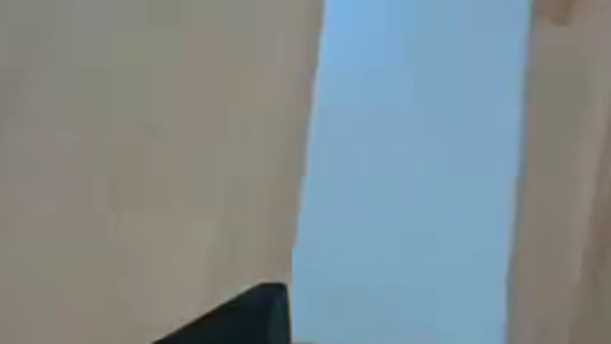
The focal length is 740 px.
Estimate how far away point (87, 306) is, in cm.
18.1
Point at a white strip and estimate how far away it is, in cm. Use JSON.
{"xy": [412, 152], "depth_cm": 18.3}
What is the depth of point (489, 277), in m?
0.177
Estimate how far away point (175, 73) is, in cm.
19.0
